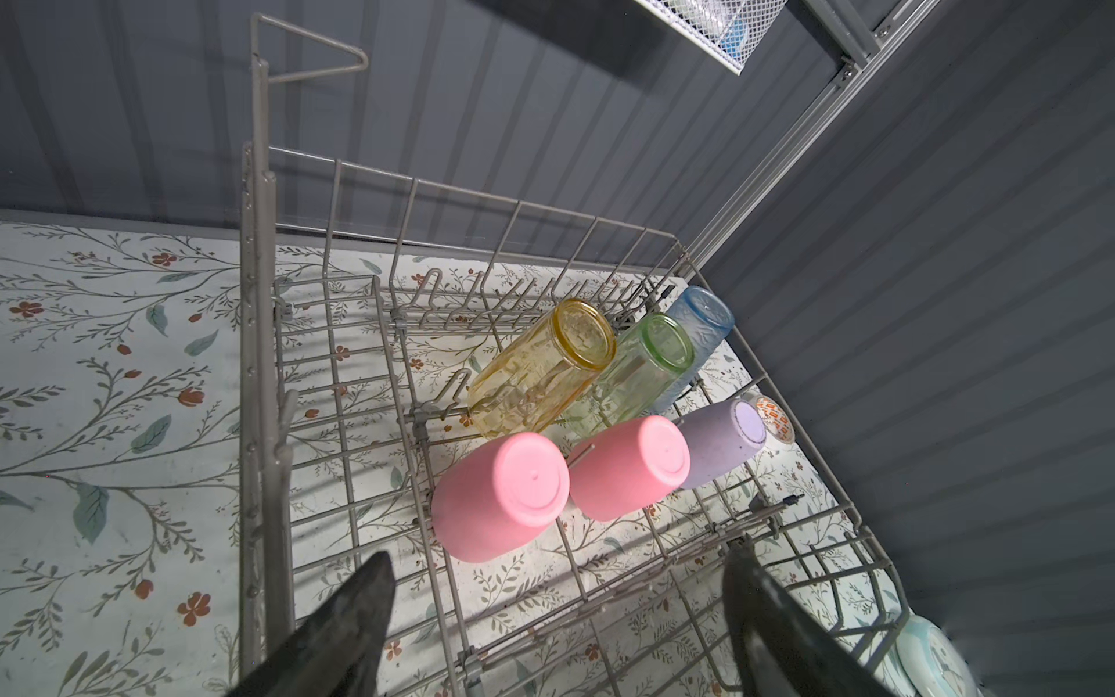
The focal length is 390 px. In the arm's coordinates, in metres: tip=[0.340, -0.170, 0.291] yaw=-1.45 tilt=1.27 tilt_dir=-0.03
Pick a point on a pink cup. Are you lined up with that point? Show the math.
Pink cup: at (633, 468)
Spot straight below the gripper: (382, 695)
Gap right in the image ≈ 0.146 m
Gap up in the image ≈ 0.131 m
Image right, in the arm's axes = (cos(yaw), sin(yaw)) = (cos(-1.45), sin(-1.45)) = (0.121, -0.993)
Image up, in the arm's axes = (-sin(yaw), cos(yaw)) = (0.993, 0.121)
Move = gap right × image right + gap up × image up = 0.146 × (0.121, -0.993) + 0.131 × (0.993, 0.121) = (0.148, -0.129) m
Target = tip + move = (0.340, -0.170) + (0.148, -0.129) = (0.488, -0.299) m
Distance to move = √(0.148² + (-0.129)²) = 0.196 m
Lined up (within 0.02 m)? 0.196 ≥ 0.02, so no
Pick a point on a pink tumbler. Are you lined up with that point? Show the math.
Pink tumbler: at (501, 495)
Spot straight below the gripper: (382, 695)
Gap right in the image ≈ 0.028 m
Gap up in the image ≈ 0.080 m
Image right, in the arm's axes = (cos(yaw), sin(yaw)) = (cos(-1.45), sin(-1.45)) = (0.121, -0.993)
Image up, in the arm's axes = (-sin(yaw), cos(yaw)) = (0.993, 0.121)
Move = gap right × image right + gap up × image up = 0.028 × (0.121, -0.993) + 0.080 × (0.993, 0.121) = (0.083, -0.018) m
Target = tip + move = (0.340, -0.170) + (0.083, -0.018) = (0.423, -0.188) m
Distance to move = √(0.083² + (-0.018)²) = 0.085 m
Lined up (within 0.02 m)? 0.085 ≥ 0.02, so no
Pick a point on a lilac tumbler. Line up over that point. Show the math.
Lilac tumbler: at (722, 429)
Spot straight below the gripper: (382, 695)
Gap right in the image ≈ 0.264 m
Gap up in the image ≈ 0.196 m
Image right, in the arm's axes = (cos(yaw), sin(yaw)) = (cos(-1.45), sin(-1.45)) = (0.121, -0.993)
Image up, in the arm's axes = (-sin(yaw), cos(yaw)) = (0.993, 0.121)
Move = gap right × image right + gap up × image up = 0.264 × (0.121, -0.993) + 0.196 × (0.993, 0.121) = (0.227, -0.238) m
Target = tip + move = (0.340, -0.170) + (0.227, -0.238) = (0.567, -0.408) m
Distance to move = √(0.227² + (-0.238)²) = 0.329 m
Lined up to begin with (within 0.02 m)? 0.329 ≥ 0.02, so no
